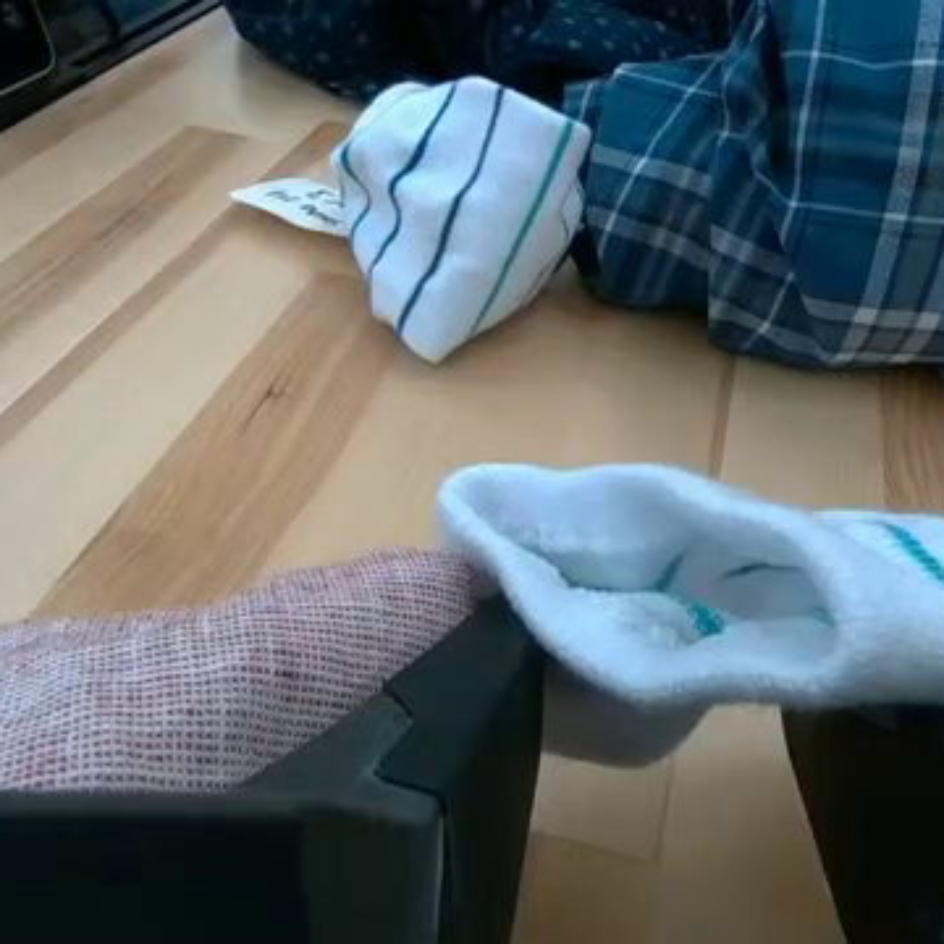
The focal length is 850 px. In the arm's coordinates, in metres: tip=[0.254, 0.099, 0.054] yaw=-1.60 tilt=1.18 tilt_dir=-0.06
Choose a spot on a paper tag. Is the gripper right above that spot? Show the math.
Paper tag: at (295, 197)
Going straight down, the gripper lands at: (653, 621)
Offset right in the image ≈ -0.102 m
Offset up in the image ≈ 0.211 m
Image right, in the arm's axes = (cos(yaw), sin(yaw)) = (cos(-1.60), sin(-1.60)) = (-0.029, -1.000)
Image up, in the arm's axes = (-sin(yaw), cos(yaw)) = (1.000, -0.029)
Move = offset right × image right + offset up × image up = -0.102 × (-0.029, -1.000) + 0.211 × (1.000, -0.029) = (0.214, 0.096) m
Target = tip + move = (0.254, 0.099) + (0.214, 0.096) = (0.468, 0.195) m
Length of the move = √(0.214² + 0.096²) = 0.235 m
Lined up (within 0.02 m)? 0.235 ≥ 0.02, so no
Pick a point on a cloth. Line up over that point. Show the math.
Cloth: at (460, 158)
Going straight down, the gripper lands at: (653, 621)
Offset right in the image ≈ -0.041 m
Offset up in the image ≈ 0.167 m
Image right, in the arm's axes = (cos(yaw), sin(yaw)) = (cos(-1.60), sin(-1.60)) = (-0.029, -1.000)
Image up, in the arm's axes = (-sin(yaw), cos(yaw)) = (1.000, -0.029)
Move = offset right × image right + offset up × image up = -0.041 × (-0.029, -1.000) + 0.167 × (1.000, -0.029) = (0.168, 0.036) m
Target = tip + move = (0.254, 0.099) + (0.168, 0.036) = (0.422, 0.135) m
Length of the move = √(0.168² + 0.036²) = 0.172 m
Lined up before the move (within 0.02 m)? 0.172 ≥ 0.02, so no
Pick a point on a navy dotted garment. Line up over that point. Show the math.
Navy dotted garment: at (360, 43)
Going straight down, the gripper lands at: (653, 621)
Offset right in the image ≈ -0.096 m
Offset up in the image ≈ 0.312 m
Image right, in the arm's axes = (cos(yaw), sin(yaw)) = (cos(-1.60), sin(-1.60)) = (-0.029, -1.000)
Image up, in the arm's axes = (-sin(yaw), cos(yaw)) = (1.000, -0.029)
Move = offset right × image right + offset up × image up = -0.096 × (-0.029, -1.000) + 0.312 × (1.000, -0.029) = (0.315, 0.087) m
Target = tip + move = (0.254, 0.099) + (0.315, 0.087) = (0.569, 0.186) m
Length of the move = √(0.315² + 0.087²) = 0.327 m
Lined up before the move (within 0.02 m)? 0.327 ≥ 0.02, so no
